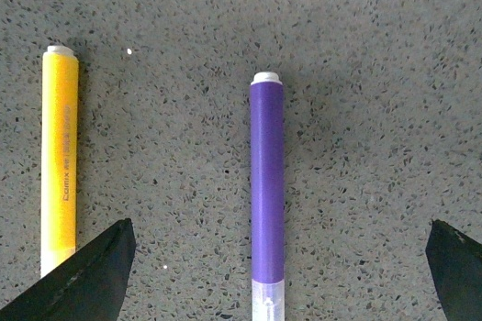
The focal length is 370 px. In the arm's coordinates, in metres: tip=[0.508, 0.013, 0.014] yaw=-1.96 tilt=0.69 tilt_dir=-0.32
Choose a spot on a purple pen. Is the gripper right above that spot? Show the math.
Purple pen: pixel (267, 159)
Where the gripper would land: (268, 229)
Offset right in the image ≈ -0.001 m
Offset up in the image ≈ 0.032 m
Image right, in the arm's axes = (cos(yaw), sin(yaw)) = (cos(-1.96), sin(-1.96)) = (-0.379, -0.925)
Image up, in the arm's axes = (-sin(yaw), cos(yaw)) = (0.925, -0.379)
Move = offset right × image right + offset up × image up = -0.001 × (-0.379, -0.925) + 0.032 × (0.925, -0.379) = (0.030, -0.011) m
Target = tip + move = (0.508, 0.013) + (0.030, -0.011) = (0.538, 0.002) m
Length of the move = √(0.030² + (-0.011)²) = 0.032 m
Lined up (within 0.02 m)? 0.032 ≥ 0.02, so no
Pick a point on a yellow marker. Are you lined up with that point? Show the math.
Yellow marker: pixel (59, 60)
Where the gripper would land: (268, 229)
Offset right in the image ≈ -0.100 m
Offset up in the image ≈ 0.076 m
Image right, in the arm's axes = (cos(yaw), sin(yaw)) = (cos(-1.96), sin(-1.96)) = (-0.379, -0.925)
Image up, in the arm's axes = (-sin(yaw), cos(yaw)) = (0.925, -0.379)
Move = offset right × image right + offset up × image up = -0.100 × (-0.379, -0.925) + 0.076 × (0.925, -0.379) = (0.108, 0.064) m
Target = tip + move = (0.508, 0.013) + (0.108, 0.064) = (0.616, 0.077) m
Length of the move = √(0.108² + 0.064²) = 0.126 m
Lined up (within 0.02 m)? 0.126 ≥ 0.02, so no
